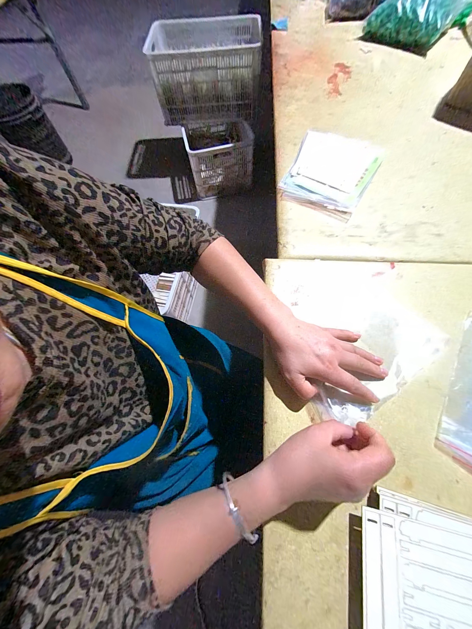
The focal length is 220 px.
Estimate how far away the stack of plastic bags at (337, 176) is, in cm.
51.9
